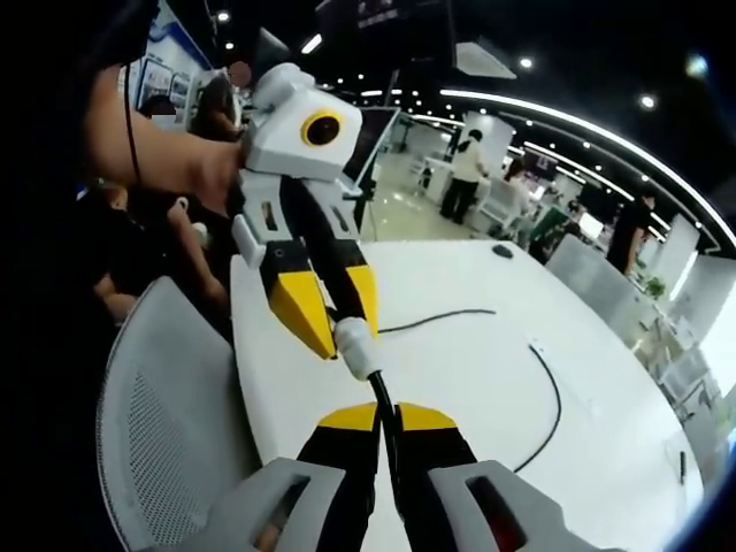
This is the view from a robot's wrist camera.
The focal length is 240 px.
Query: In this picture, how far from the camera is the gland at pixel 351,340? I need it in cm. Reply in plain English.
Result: Looking through the camera, the gland at pixel 351,340 is about 12.1 centimetres away.
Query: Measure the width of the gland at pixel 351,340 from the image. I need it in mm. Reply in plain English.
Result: The breadth of the gland at pixel 351,340 is about 20 millimetres.
